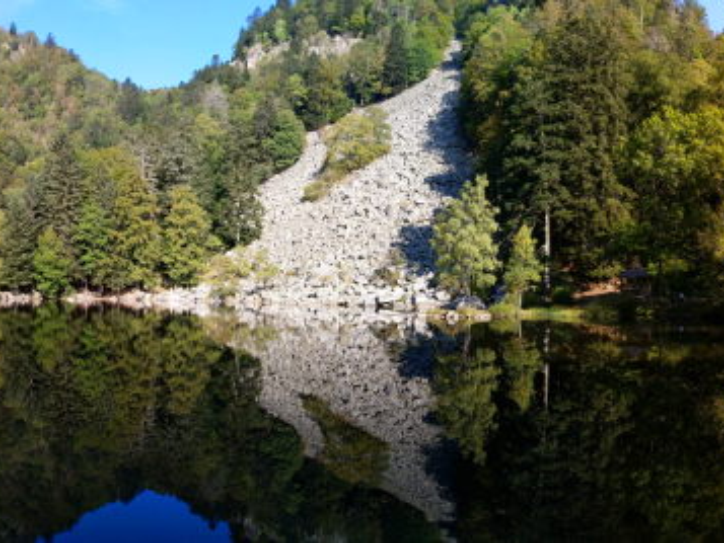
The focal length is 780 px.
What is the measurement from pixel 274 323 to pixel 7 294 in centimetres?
3860

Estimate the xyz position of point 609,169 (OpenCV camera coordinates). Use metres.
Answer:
(13.57, -5.71, 45.59)

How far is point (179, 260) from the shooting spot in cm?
6164

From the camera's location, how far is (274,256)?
65159mm

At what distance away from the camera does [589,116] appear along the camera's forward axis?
154 feet

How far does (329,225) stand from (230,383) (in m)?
52.5

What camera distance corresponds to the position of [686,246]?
3541 centimetres

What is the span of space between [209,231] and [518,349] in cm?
4735

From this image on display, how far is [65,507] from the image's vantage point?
8.11 m

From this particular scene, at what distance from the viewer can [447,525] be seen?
7908 mm

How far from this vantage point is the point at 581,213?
45.3m

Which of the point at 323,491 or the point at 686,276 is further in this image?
the point at 686,276

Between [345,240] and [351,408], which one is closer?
[351,408]

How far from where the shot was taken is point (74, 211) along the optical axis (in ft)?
216

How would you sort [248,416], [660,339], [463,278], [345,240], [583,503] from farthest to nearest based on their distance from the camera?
[345,240]
[463,278]
[660,339]
[248,416]
[583,503]

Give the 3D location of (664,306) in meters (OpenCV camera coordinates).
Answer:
(14.20, 1.69, 39.37)

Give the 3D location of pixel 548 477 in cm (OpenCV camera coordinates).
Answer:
(221, 248, 976)

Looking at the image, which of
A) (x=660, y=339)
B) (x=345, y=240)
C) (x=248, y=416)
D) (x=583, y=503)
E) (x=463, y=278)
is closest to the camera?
(x=583, y=503)

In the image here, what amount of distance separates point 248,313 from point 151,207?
21.7m

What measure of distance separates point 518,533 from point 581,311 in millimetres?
35237

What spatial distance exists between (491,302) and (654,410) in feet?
106

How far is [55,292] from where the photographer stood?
6481 cm

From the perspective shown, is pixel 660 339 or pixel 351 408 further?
pixel 660 339
